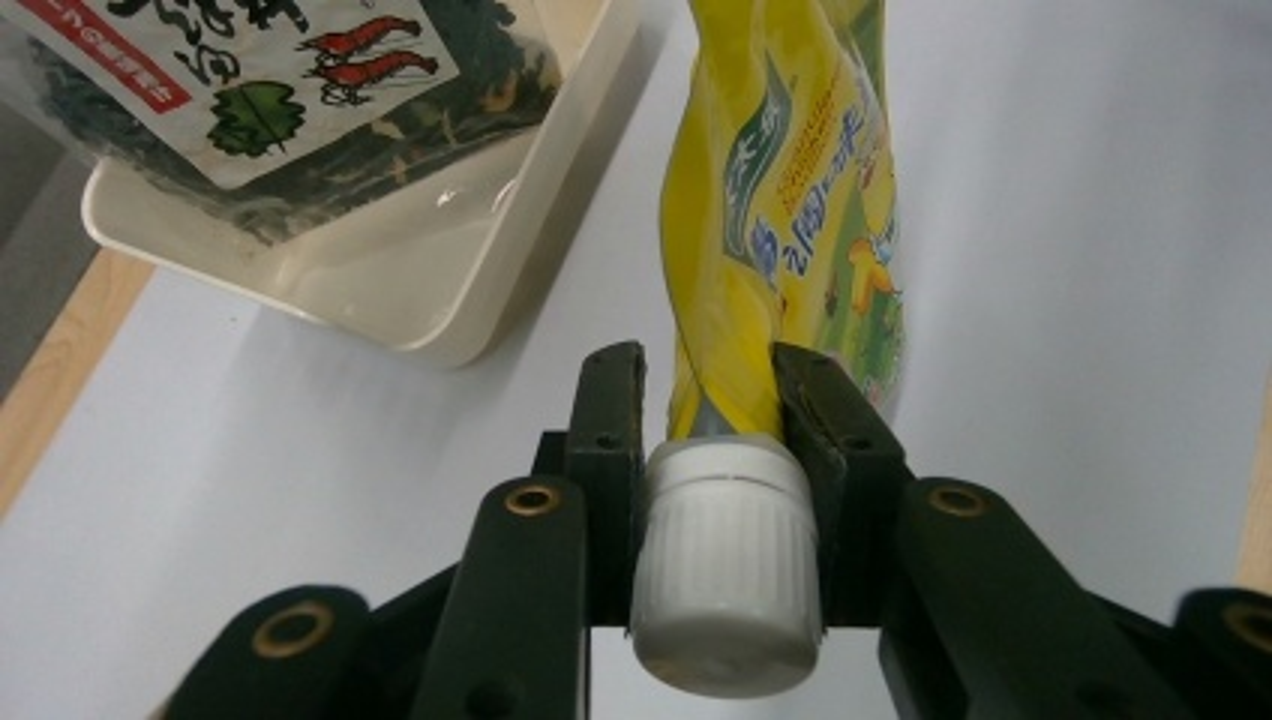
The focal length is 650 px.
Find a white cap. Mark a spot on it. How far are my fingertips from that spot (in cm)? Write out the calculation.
Where the fingertips would meet: pixel (692, 403), depth ~ 11.4 cm
White cap: pixel (727, 604), depth ~ 7.0 cm
Forward = object depth - fingertip depth = 7.0 - 11.4 = -4.4 cm
Right of the fingertips ~ 0.0 cm
Down from the fingertips ~ 1.9 cm
Distance = sqrt(forward**2 + right**2 + down**2) = sqrt((-4.4)**2 + 0.0**2 + 1.9**2) = 4.8 cm
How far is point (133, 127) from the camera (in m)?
0.21
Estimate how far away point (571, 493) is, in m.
0.07
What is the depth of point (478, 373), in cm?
29.5
